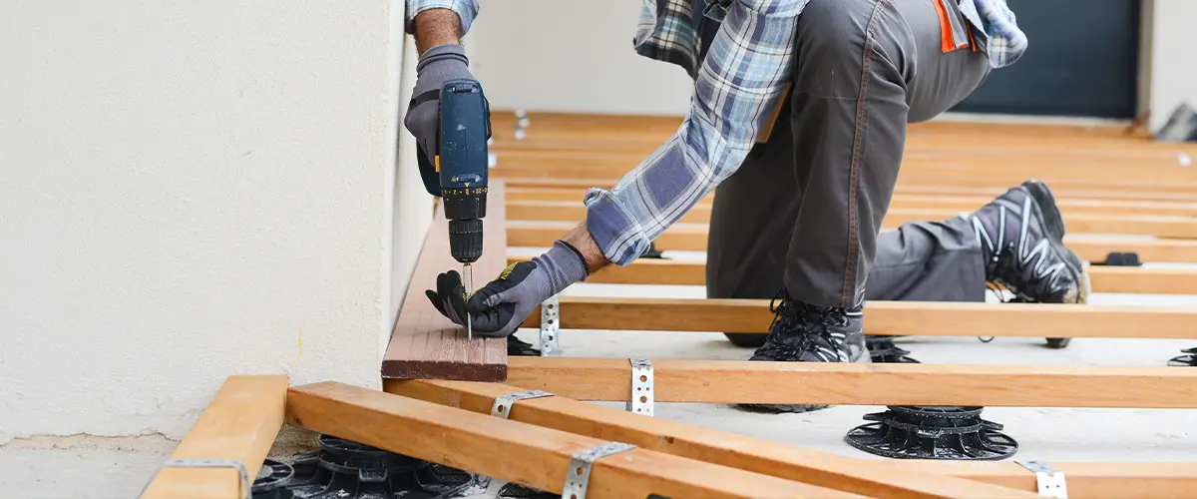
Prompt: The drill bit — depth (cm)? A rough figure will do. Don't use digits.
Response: One hundred seventy centimetres

